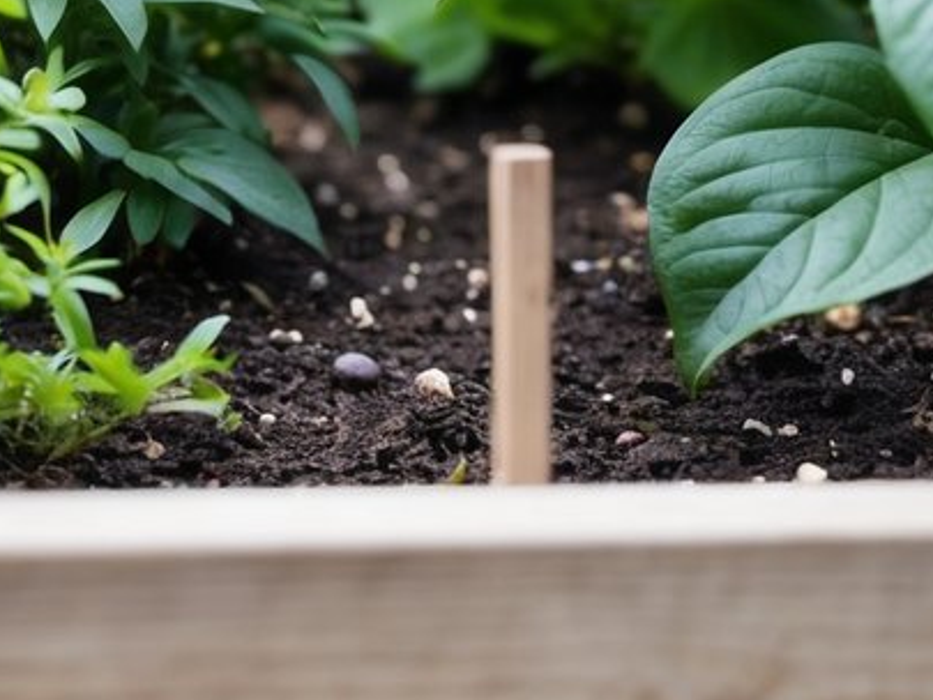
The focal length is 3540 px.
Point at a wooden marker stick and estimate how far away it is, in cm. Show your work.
Position in the image: (521, 314)
Edges: (521, 146), (521, 482)
Span in the image = 482 - 146 = 336 px
Actual span ≈ 8.3 cm
Depth = focal length * actual span / span in the image = 3540 * 8.3 / 336 = 87.4 cm
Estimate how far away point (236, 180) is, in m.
1.066
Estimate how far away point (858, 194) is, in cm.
92.5
